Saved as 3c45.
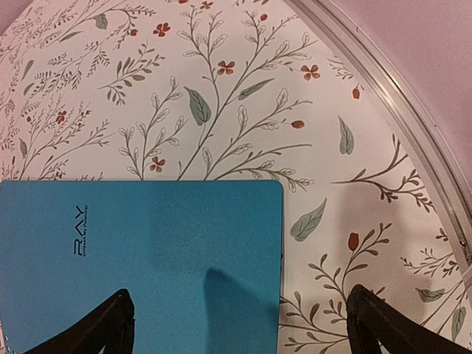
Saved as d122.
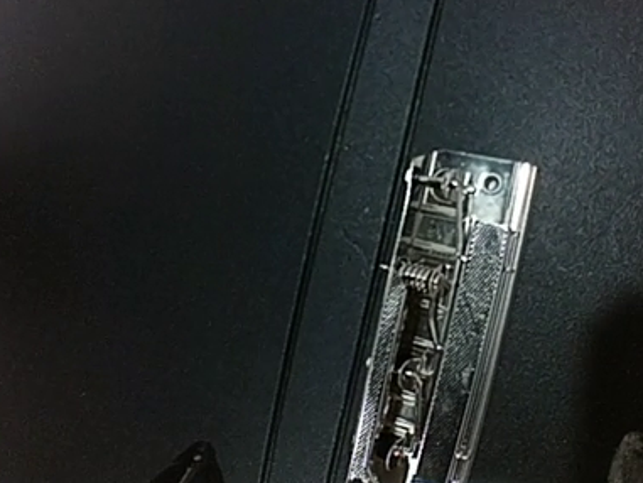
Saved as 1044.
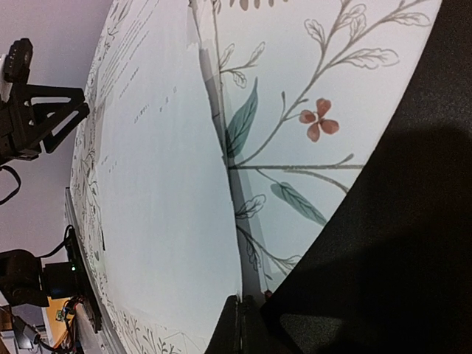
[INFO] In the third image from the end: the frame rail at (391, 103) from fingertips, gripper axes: Right: 4 inches, up: 3 inches, forward: 4 inches
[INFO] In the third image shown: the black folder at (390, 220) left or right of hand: Right
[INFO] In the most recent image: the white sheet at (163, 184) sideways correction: Left: 2 inches
